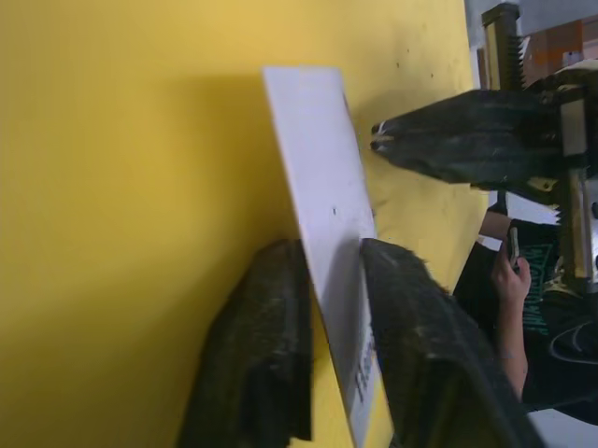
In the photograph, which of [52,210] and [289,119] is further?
[289,119]

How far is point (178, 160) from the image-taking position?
2.87 inches

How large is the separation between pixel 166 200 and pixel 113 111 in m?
0.018

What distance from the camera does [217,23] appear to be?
0.083m

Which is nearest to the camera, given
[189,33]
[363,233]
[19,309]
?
[19,309]

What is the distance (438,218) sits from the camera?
23.0 cm

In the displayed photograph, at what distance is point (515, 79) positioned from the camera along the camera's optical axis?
0.164 meters

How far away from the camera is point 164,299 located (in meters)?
0.069

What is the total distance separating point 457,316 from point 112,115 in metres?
0.071

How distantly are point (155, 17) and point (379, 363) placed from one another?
8.1cm

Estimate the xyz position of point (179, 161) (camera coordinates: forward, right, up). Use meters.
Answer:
(0.073, -0.024, 0.012)

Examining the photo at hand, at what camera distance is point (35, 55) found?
5.4 cm

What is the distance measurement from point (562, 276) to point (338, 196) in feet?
0.361

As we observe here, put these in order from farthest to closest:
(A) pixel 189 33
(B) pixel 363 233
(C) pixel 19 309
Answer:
(B) pixel 363 233 > (A) pixel 189 33 > (C) pixel 19 309

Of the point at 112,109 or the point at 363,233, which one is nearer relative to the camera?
the point at 112,109

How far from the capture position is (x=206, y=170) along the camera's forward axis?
3.06 inches

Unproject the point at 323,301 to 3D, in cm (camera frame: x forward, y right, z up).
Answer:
(8.0, 0.5, -1.7)

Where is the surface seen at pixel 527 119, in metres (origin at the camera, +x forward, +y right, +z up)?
(0.130, 0.081, 0.037)

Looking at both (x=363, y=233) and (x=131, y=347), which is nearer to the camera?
(x=131, y=347)

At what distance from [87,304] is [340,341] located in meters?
0.052

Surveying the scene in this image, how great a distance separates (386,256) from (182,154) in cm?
5.0

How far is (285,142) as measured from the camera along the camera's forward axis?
76mm

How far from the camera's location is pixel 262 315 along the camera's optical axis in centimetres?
6.6
